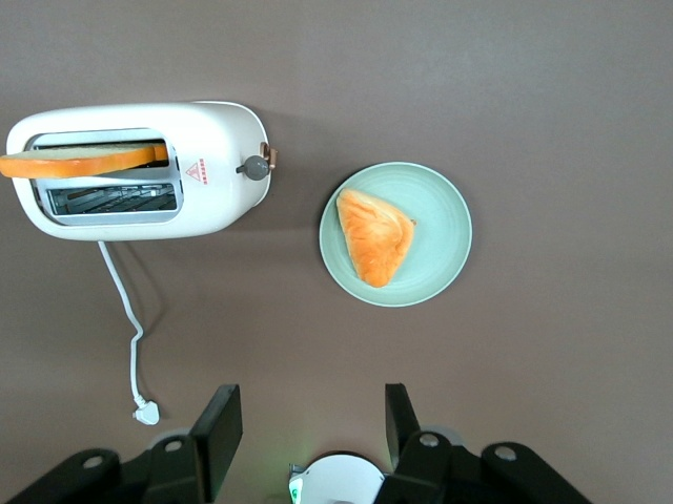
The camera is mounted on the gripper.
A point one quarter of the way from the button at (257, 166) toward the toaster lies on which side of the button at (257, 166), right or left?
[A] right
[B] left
B
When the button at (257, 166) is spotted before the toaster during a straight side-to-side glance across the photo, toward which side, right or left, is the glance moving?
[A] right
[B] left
B
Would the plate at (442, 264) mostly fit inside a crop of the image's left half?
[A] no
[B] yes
A
